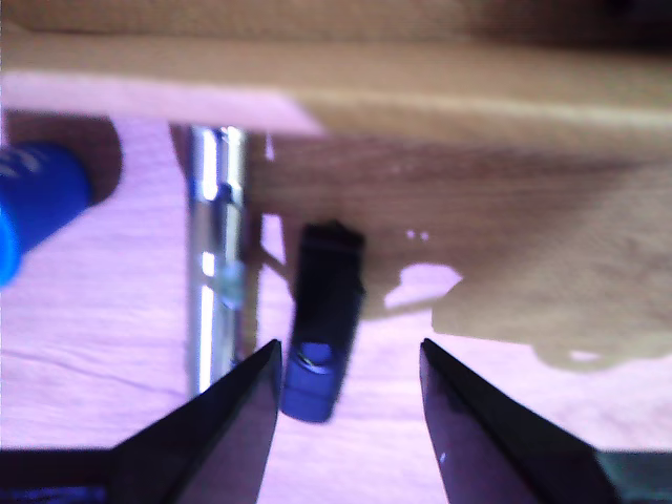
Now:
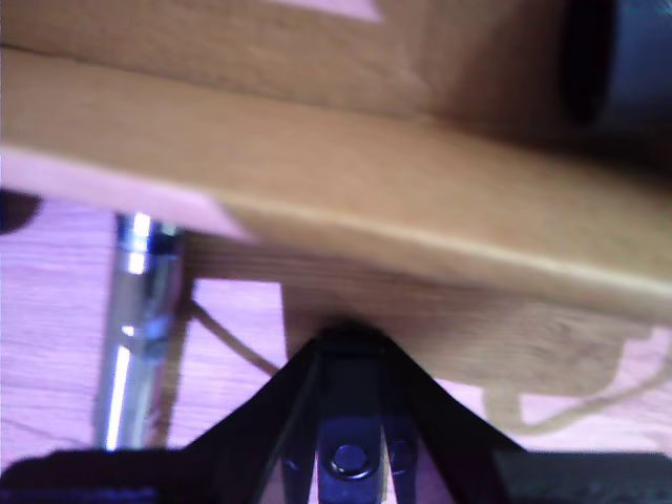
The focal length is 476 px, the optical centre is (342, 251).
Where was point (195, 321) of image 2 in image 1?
[267, 269]
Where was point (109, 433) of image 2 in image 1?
[201, 377]
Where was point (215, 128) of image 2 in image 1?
[261, 59]
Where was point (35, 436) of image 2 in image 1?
[138, 390]
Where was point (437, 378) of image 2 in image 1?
[501, 305]
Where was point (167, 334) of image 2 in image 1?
[242, 281]
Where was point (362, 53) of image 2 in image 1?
out of view
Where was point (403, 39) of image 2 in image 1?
out of view
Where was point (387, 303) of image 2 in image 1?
[444, 234]
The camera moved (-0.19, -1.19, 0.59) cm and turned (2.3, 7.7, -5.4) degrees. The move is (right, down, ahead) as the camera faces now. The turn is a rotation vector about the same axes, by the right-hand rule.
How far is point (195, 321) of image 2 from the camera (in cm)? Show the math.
Match in image 1: (267, 269)
Lens distortion: small
With the camera's turn undone = (267, 269) rotated by (-2.3, -7.7, 5.4) degrees = (197, 279)
Disparity in y = 279 - 321 = -42 px
Pixels from centre = 279 - 251 = 28 px
Depth = (focal length × move down - pixels from centre × move ahead) / disparity = (476 × (-1.19) - 28 × 0.59) / (-42) = (-566.44 - 16.52) / (-42) = -582.96 / (-42) = 13.9 cm
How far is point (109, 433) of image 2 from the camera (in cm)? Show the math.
Match in image 1: (201, 377)
Lens distortion: small
With the camera's turn undone = (201, 377) rotated by (-2.3, -7.7, 5.4) degrees = (113, 387)
Disparity in y = 387 - 433 = -46 px
Pixels from centre = 387 - 251 = 136 px
Depth = (focal length × move down - pixels from centre × move ahead) / disparity = (476 × (-1.19) - 136 × 0.59) / (-46) = (-566.44 - 80.24) / (-46) = -646.68 / (-46) = 14.1 cm
